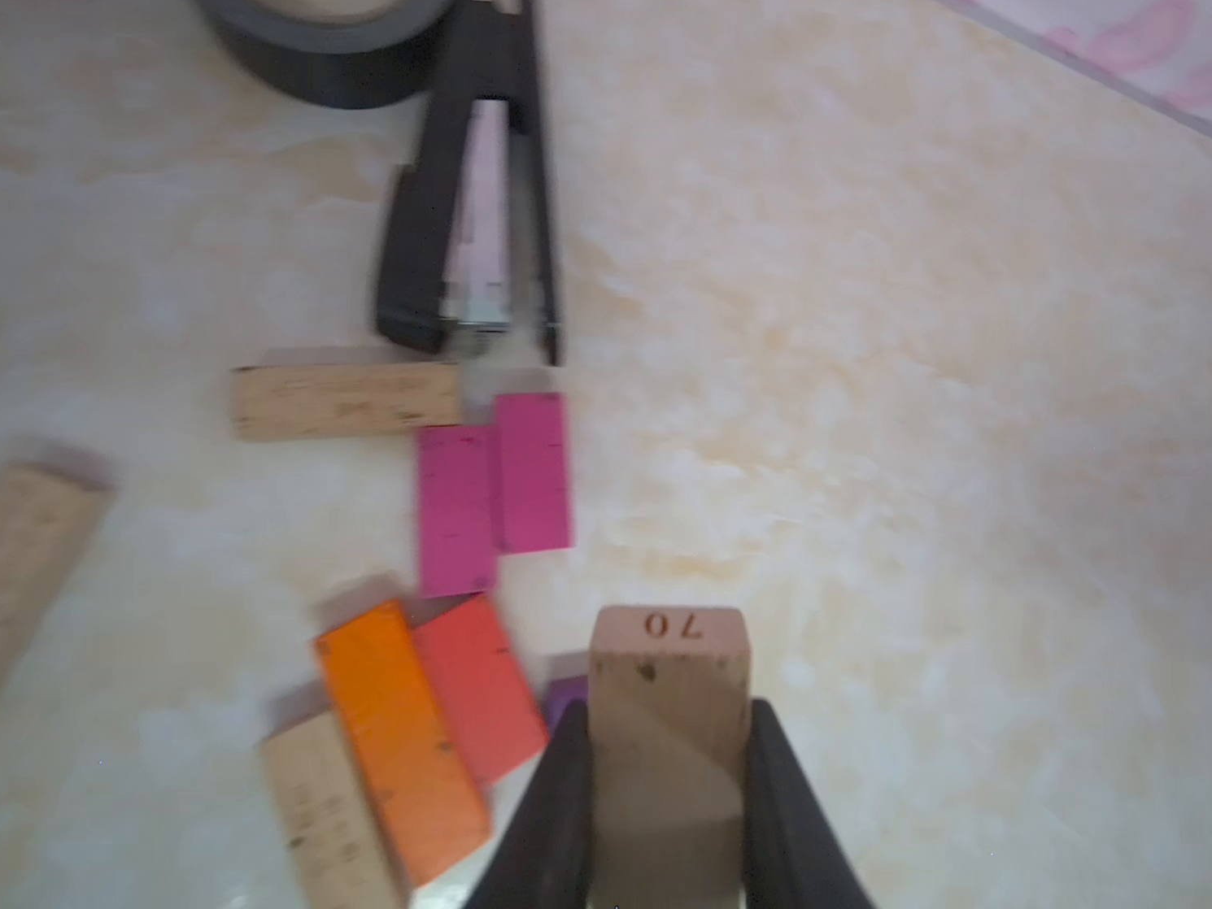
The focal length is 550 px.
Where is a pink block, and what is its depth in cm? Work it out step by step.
Position in the image: (454, 450)
Endpoints: (417, 511), (494, 510)
Size in pixels = √((494 − 417)² + (511 − 510)²) = 77 px
Actual size ≈ 2.8 cm
Distance from the camera = focal length × actual size ÷ size in pixels = 550 × 2.8 ÷ 77 = 20.0 cm
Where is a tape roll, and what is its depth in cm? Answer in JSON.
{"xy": [356, 63], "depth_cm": 21.3}
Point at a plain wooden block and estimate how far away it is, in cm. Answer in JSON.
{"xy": [665, 656], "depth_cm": 8.4}
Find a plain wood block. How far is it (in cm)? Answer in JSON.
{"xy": [291, 398], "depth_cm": 19.9}
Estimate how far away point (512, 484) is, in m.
0.216
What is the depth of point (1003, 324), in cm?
32.5
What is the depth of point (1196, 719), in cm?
32.4
